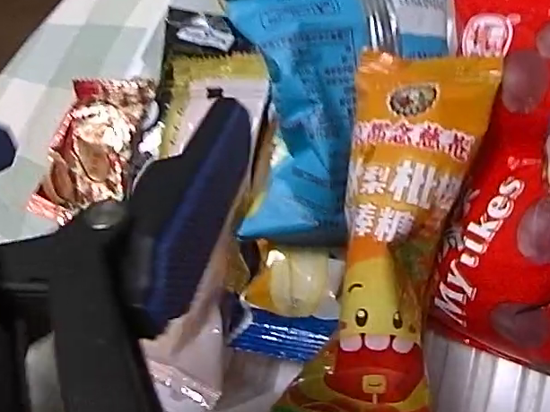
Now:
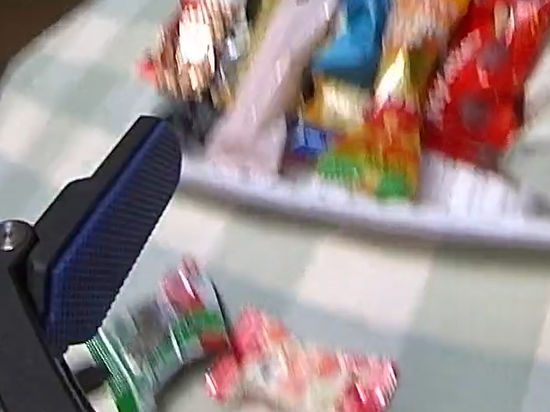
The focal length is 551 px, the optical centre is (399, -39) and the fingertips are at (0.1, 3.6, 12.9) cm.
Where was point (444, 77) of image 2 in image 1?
[460, 258]
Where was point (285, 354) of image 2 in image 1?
out of view
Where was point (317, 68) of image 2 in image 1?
[251, 234]
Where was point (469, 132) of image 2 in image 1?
[512, 342]
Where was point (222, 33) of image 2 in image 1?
[133, 123]
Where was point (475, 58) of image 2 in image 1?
[515, 228]
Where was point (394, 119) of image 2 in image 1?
[377, 373]
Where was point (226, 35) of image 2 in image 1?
[138, 127]
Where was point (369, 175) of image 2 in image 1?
out of view
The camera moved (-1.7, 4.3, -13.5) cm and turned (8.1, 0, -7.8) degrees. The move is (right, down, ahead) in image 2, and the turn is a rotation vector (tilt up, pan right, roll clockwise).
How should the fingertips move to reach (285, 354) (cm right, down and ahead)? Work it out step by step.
In image 1: out of view, so can't triangulate
Estimated depth ≈ 17.9 cm
Right of the camera ≈ -4.7 cm
Down from the camera ≈ 16.0 cm
Offset = (right, down, depth) − fingertips = (-4.7, 16.0, 17.9) − (0.1, 3.6, 12.9) = (-4.8, 12.4, 5.0) cm
Is that point where the fingertips would close? no
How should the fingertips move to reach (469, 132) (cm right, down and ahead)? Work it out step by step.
In image 1: (512, 342)
Lens distortion: too large to triangulate
Estimated depth ≈ 23.6 cm
Right of the camera ≈ 3.1 cm
Down from the camera ≈ 7.6 cm
Offset = (right, down, depth) − fingertips = (3.1, 7.6, 23.6) − (0.1, 3.6, 12.9) = (3.0, 4.0, 10.7) cm
Is that point where the fingertips would close? no
